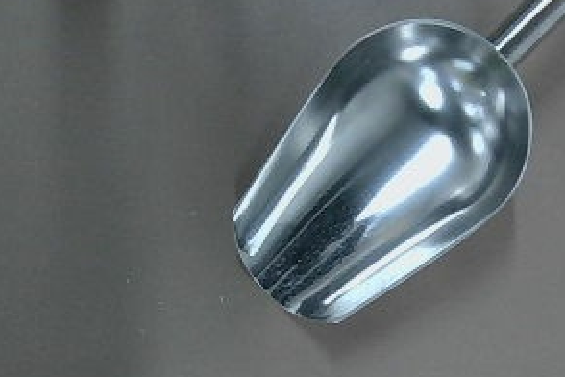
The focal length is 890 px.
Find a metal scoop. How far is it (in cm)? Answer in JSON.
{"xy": [402, 154], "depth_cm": 39.5}
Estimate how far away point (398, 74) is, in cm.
39.3
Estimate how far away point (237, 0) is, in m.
0.423
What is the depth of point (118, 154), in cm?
41.4
